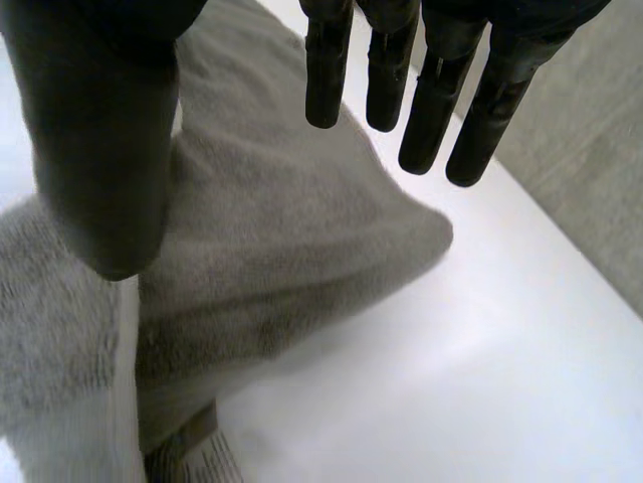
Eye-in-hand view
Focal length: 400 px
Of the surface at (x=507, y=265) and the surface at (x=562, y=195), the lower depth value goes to the surface at (x=507, y=265).
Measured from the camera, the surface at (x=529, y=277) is 46.6 cm away.
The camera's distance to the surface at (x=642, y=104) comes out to 49.9 cm.
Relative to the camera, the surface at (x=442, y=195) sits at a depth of 49.6 cm.
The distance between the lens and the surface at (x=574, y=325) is 44.6 cm.
